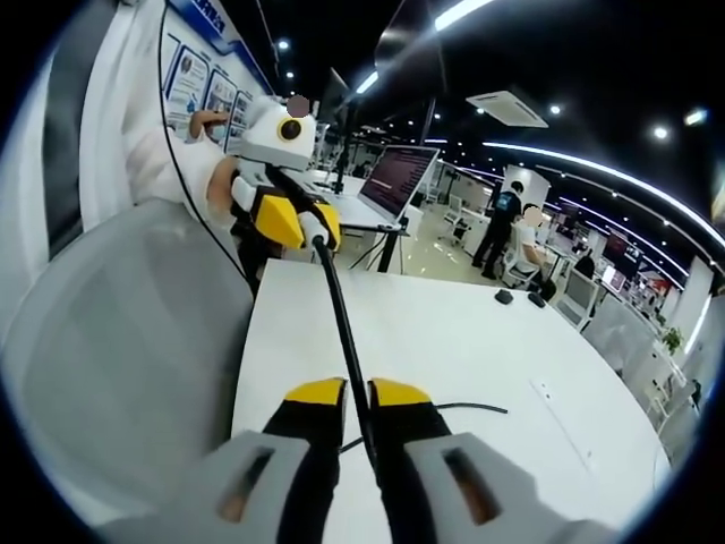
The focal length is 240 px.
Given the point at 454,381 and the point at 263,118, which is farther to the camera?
the point at 454,381

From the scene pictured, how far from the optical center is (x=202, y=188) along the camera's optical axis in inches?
9.37

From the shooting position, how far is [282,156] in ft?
0.716

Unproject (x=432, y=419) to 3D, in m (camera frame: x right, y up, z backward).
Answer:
(0.025, -0.052, -0.070)

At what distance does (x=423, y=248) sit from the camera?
148.47 inches

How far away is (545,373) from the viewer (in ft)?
1.417

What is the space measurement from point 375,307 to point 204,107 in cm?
256.8

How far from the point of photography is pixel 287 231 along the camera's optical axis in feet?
0.506

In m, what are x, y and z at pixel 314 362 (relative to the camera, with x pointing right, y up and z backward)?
(-0.076, -0.141, -0.358)

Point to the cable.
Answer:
(342, 329)

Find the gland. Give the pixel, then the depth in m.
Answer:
(312,223), 0.163 m

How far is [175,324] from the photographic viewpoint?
217 mm

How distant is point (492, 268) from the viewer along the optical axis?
3347mm

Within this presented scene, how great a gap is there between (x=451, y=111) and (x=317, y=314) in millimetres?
4908

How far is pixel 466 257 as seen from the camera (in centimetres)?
394.0

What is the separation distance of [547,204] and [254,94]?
6.897 m

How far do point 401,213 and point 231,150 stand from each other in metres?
3.371

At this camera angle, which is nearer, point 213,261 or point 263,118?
point 263,118

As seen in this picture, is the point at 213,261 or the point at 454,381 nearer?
the point at 213,261
